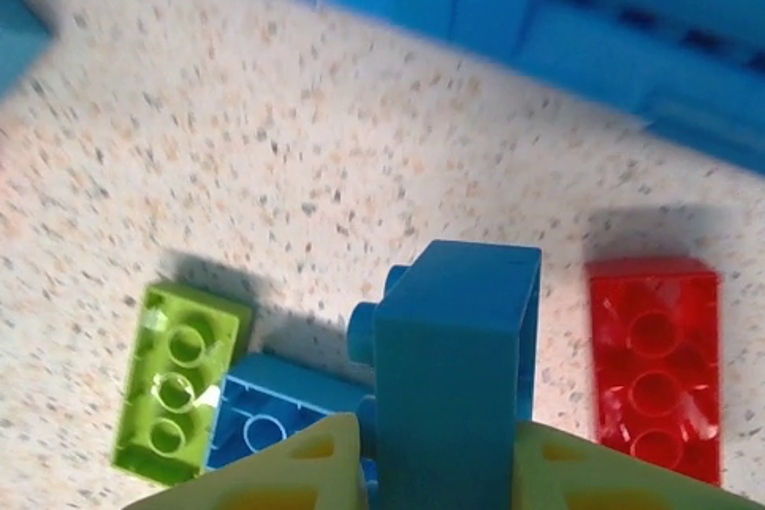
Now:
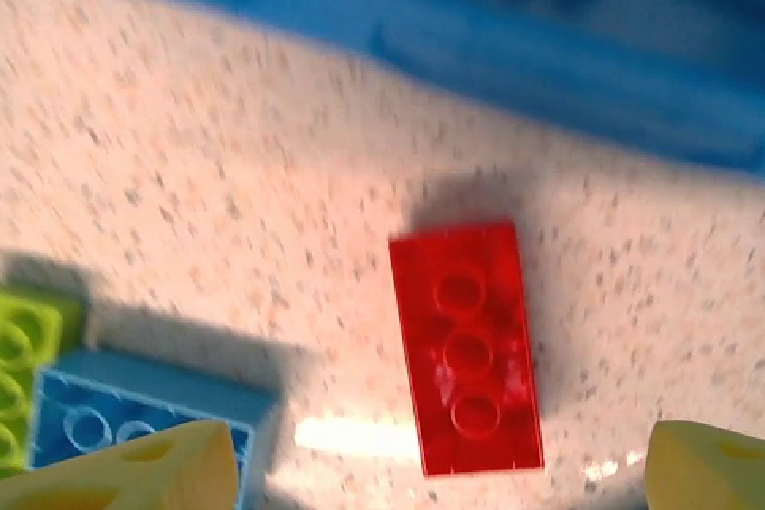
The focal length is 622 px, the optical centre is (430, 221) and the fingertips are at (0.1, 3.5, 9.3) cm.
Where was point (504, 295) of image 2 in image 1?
[698, 342]
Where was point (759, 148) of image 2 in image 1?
out of view
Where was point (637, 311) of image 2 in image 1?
out of view
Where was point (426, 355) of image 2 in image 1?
[613, 389]
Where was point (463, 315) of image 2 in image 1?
[654, 357]
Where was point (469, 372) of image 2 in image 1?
[654, 410]
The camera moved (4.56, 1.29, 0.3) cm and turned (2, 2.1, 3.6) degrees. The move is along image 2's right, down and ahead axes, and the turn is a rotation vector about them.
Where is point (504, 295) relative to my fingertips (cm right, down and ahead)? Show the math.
Match in image 1: (698, 342)
Lens distortion: small
With the camera's turn undone = (698, 342) rotated by (-2, -2.1, -3.6) degrees = (681, 346)
Shift in x = 681 - 504 = 177 px
Pixels from centre = 681 - 430 = 251 px
Depth = (focal length × move right - pixels from centre × move ahead) / shift = (622 × 4.56 - 251 × 0.3) / 177 = (2836.32 - 75.3) / 177 = 2761.02 / 177 = 15.6 cm
Right of the camera = (x - centre x) × depth / focal length = (504 - 430) × 15.6 / 622 = 1.9 cm
Down from the camera = (y - centre y) × depth / focal length = (295 - 221) × 15.6 / 622 = 1.9 cm
Offset = (right, down, depth) - fingertips = (1.9, 1.9, 15.6) - (0.1, 3.5, 9.3) = (1.8, -1.6, 6.3) cm
If I closed now, would that point be between the fingertips? no
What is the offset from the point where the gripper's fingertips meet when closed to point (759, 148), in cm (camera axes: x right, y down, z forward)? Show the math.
Match in image 1: out of view, so can't triangulate
Depth ≈ 11.7 cm
Right of the camera = (x - centre x) × depth / focal length = (759 - 430) × 11.7 / 622 = 6.2 cm
Down from the camera = (y - centre y) × depth / focal length = (148 - 221) × 11.7 / 622 = -1.4 cm
Offset = (right, down, depth) - fingertips = (6.2, -1.4, 11.7) - (0.1, 3.5, 9.3) = (6.1, -4.9, 2.4) cm
If I closed now, would that point be between the fingertips? no
